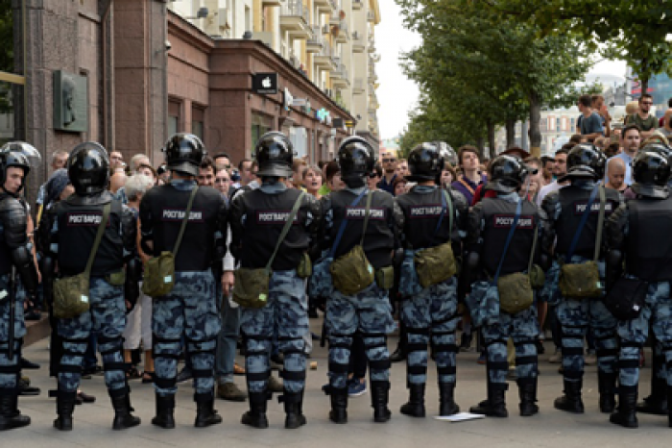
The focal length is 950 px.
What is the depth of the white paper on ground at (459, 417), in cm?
695.5
